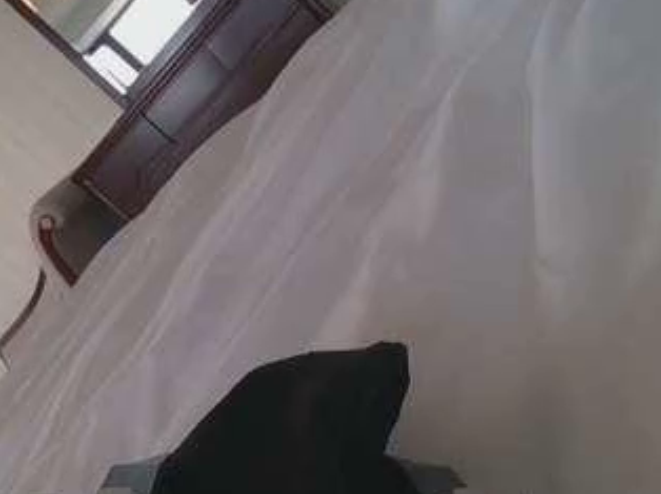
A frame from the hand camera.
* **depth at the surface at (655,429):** 0.155 m
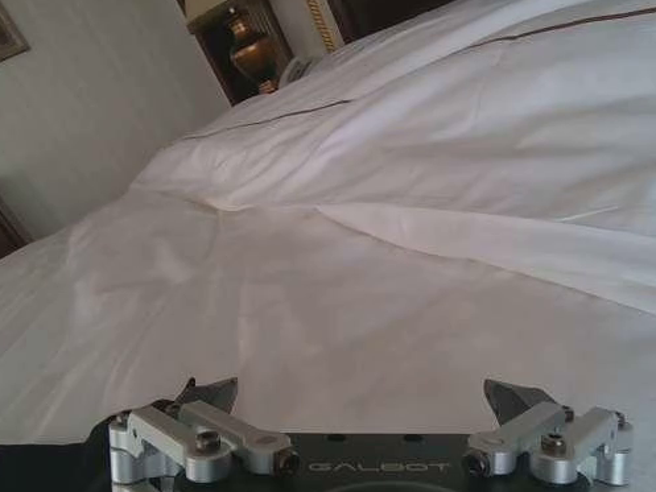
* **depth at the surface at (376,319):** 0.335 m
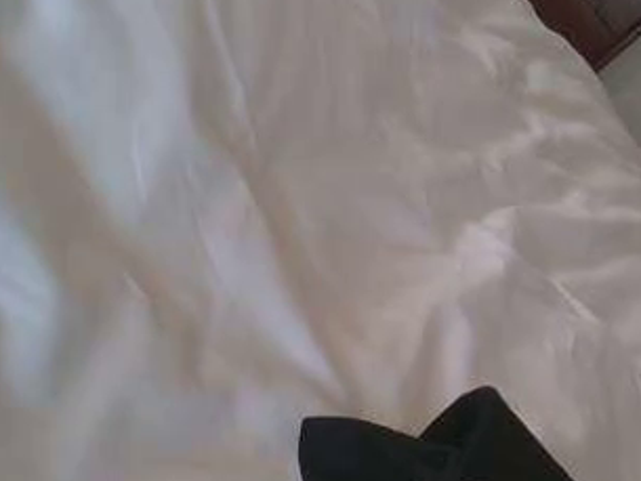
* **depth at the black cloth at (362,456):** 0.251 m
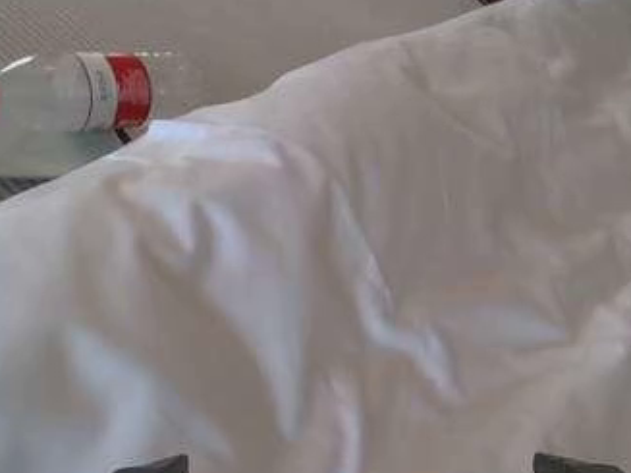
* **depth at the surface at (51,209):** 0.300 m
